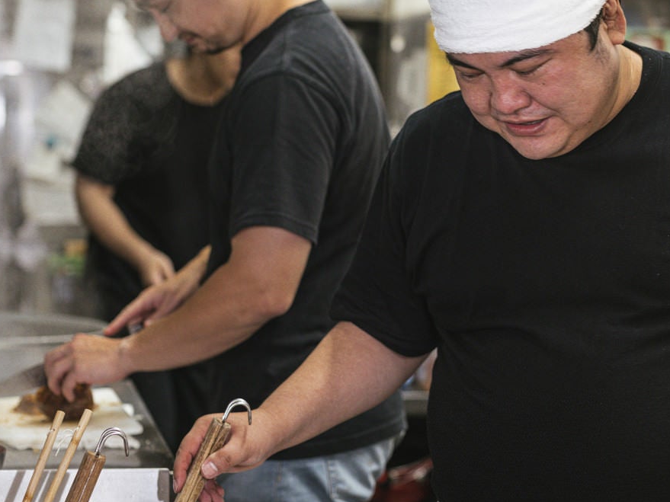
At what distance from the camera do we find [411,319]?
1.73 m

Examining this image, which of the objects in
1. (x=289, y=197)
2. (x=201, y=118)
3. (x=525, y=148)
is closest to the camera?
(x=525, y=148)

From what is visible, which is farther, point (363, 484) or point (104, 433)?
point (363, 484)

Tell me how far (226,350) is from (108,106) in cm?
179

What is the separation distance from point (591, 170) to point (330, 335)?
495 millimetres

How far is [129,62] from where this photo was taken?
169 inches

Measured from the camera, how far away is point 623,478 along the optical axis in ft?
4.89

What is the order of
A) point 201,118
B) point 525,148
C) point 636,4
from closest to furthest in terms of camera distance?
point 525,148 → point 201,118 → point 636,4

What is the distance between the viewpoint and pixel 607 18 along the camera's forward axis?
1.48 metres

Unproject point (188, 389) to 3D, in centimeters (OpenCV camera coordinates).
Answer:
(-40, 38, 327)

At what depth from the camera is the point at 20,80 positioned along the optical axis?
4227 millimetres

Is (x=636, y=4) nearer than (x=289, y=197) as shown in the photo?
No

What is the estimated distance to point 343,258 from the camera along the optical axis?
224 cm

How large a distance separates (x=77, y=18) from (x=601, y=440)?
3.20 m

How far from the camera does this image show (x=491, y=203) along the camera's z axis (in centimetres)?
159

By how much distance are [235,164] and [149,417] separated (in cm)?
50

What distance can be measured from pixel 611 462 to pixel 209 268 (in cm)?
104

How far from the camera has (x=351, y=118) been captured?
217cm

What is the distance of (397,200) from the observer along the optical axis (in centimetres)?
171

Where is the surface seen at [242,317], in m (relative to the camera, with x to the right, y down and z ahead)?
(-0.16, 0.11, 2.07)

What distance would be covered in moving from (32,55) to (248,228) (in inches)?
96.2

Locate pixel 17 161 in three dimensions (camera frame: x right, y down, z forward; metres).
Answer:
(-1.11, -0.32, 4.23)
